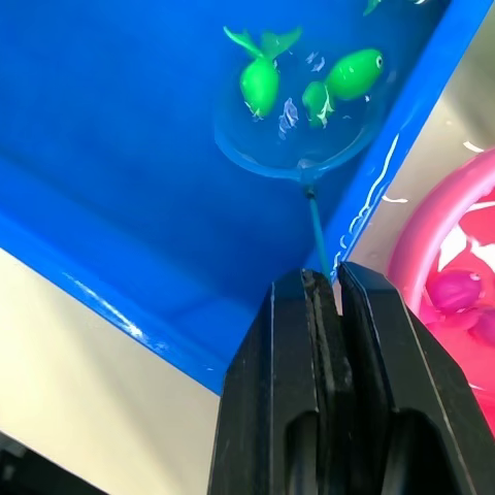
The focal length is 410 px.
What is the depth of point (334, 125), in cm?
16.3
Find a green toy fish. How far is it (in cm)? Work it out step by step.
Position in the image: (258, 81)
Edge pixels: (262, 34), (262, 117)
Size in pixels = 117 − 34 = 83 px
True size ≈ 3.5 cm
Distance from the camera = focal length × true size ÷ size in pixels = 410 × 3.5 ÷ 83 = 17.3 cm
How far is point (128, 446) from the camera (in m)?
0.20
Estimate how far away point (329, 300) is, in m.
0.08
